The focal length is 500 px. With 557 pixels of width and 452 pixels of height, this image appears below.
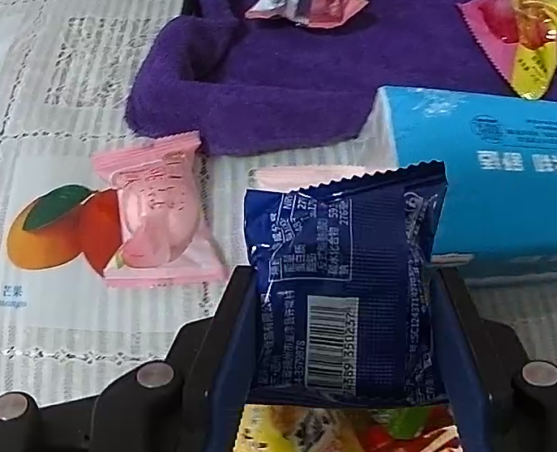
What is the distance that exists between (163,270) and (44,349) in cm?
7.0

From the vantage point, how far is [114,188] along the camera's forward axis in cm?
22.7

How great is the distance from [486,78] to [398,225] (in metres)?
0.23

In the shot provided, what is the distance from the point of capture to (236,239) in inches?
9.57

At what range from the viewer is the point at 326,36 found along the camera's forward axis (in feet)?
0.99

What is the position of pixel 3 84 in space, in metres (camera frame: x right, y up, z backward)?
(-0.176, 0.081, -0.272)

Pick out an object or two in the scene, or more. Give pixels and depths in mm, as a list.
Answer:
- upright dark blue snack pouch (346,272): 109 mm

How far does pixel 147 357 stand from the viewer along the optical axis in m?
0.21

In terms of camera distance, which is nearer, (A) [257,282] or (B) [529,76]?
(A) [257,282]

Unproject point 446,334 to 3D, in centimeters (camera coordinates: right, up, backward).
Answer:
(3.2, -2.2, -9.4)

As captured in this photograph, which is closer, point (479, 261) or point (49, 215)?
point (479, 261)

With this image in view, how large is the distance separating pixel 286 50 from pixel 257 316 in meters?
0.22

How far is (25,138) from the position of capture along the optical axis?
0.26 meters

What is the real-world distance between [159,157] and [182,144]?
0.046 feet

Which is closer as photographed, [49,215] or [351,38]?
[49,215]

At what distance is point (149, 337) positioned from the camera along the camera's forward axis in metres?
0.22

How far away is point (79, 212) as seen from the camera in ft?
0.79

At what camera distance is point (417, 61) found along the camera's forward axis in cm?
29.9
